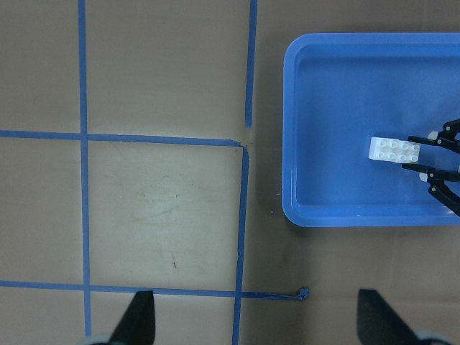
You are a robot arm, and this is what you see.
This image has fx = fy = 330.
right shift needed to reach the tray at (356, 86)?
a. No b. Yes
b

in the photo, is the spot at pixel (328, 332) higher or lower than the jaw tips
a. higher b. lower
b

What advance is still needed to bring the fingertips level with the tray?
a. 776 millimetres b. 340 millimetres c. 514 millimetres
b

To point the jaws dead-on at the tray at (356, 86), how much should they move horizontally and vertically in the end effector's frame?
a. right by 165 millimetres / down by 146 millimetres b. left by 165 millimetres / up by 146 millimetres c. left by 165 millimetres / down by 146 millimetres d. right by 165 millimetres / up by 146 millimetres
d

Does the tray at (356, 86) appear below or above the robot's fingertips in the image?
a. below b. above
b

